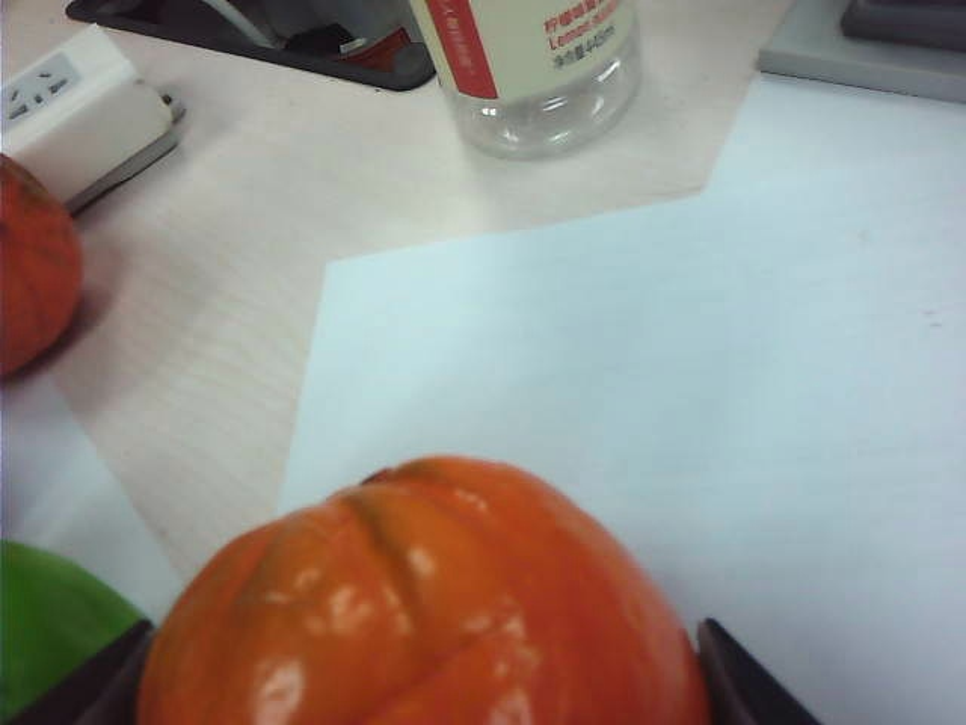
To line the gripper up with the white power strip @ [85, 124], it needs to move 5.6 in to the left.
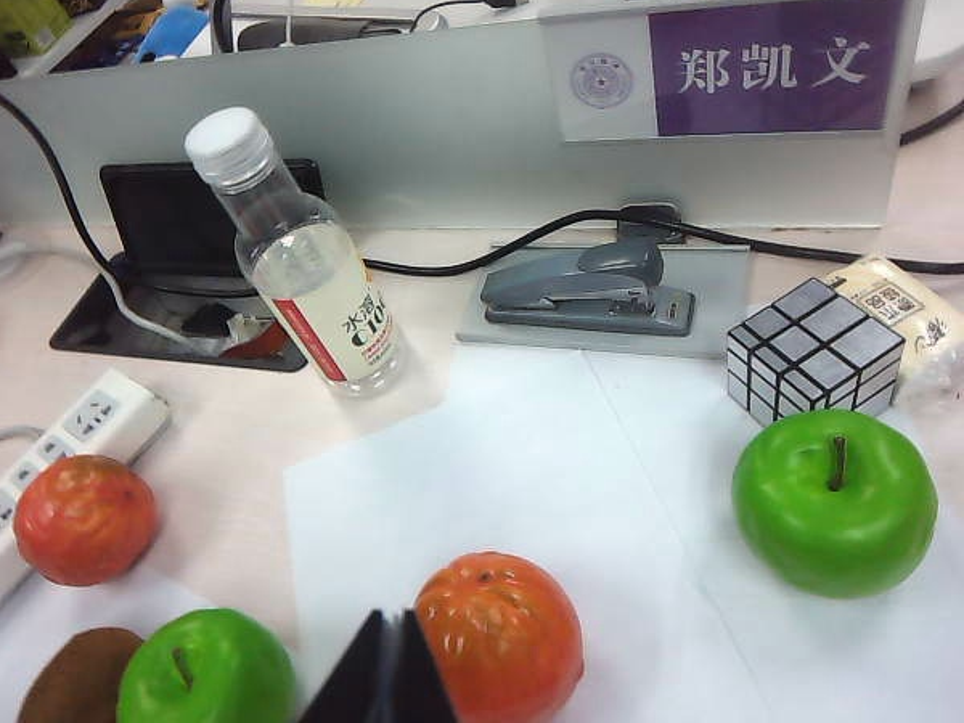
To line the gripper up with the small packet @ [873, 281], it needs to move 9.1 in to the right.
